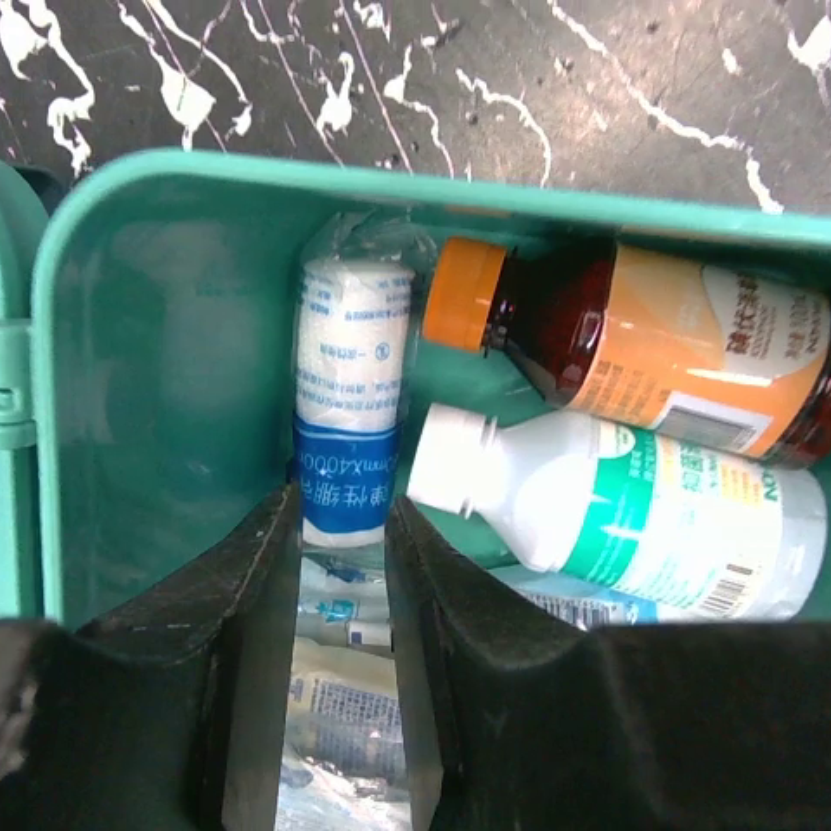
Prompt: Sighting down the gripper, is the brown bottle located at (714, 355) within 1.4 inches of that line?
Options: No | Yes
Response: No

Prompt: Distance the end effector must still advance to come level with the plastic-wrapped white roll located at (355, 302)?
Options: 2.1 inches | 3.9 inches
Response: 2.1 inches

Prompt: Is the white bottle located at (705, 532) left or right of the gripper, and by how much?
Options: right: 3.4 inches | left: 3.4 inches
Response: right: 3.4 inches

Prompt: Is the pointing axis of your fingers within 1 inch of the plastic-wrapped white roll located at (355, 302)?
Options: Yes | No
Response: Yes

